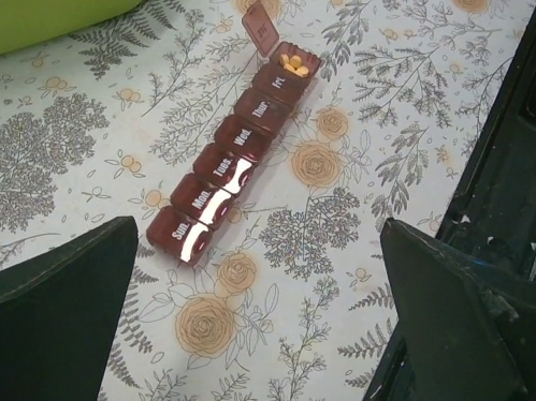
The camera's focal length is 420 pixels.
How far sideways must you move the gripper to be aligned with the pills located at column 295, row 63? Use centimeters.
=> 2.7 cm to the right.
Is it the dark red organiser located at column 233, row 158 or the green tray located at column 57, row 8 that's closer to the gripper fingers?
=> The dark red organiser.
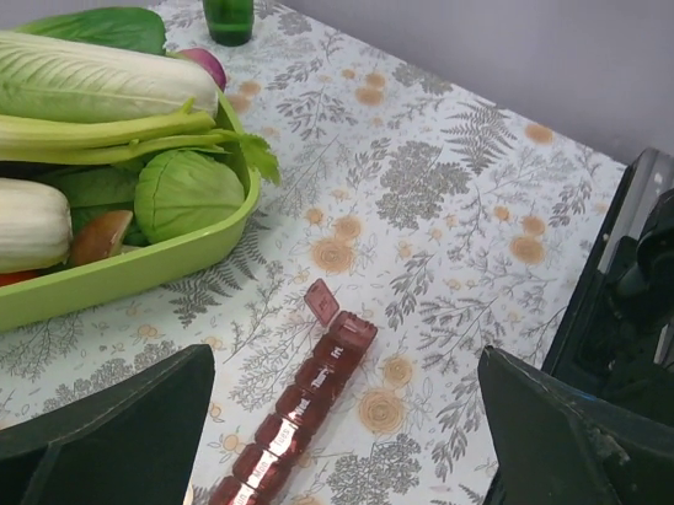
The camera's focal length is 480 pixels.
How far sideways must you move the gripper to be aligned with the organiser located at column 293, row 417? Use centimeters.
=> 4.5 cm to the left.
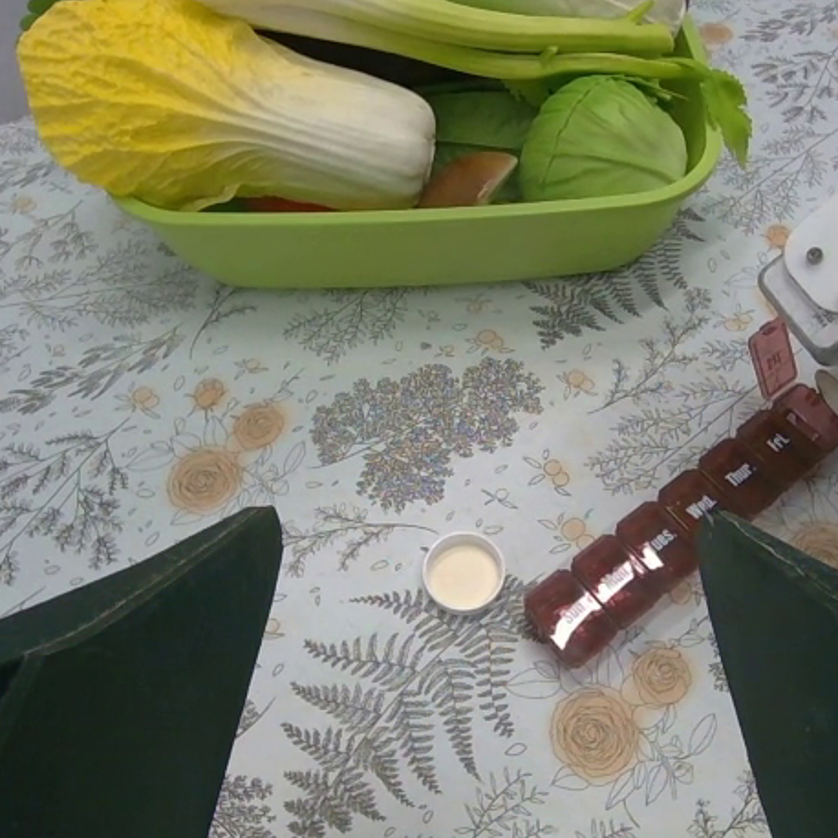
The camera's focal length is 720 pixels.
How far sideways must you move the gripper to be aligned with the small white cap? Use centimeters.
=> 1.5 cm to the left.
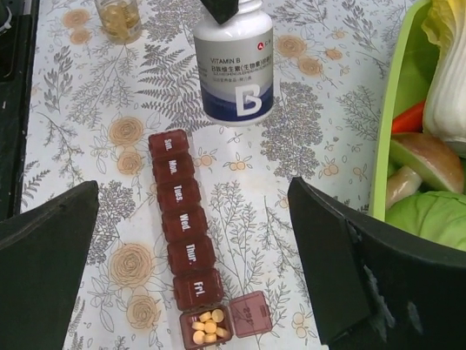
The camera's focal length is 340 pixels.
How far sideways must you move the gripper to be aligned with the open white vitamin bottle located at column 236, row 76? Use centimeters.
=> 2.5 cm to the right.
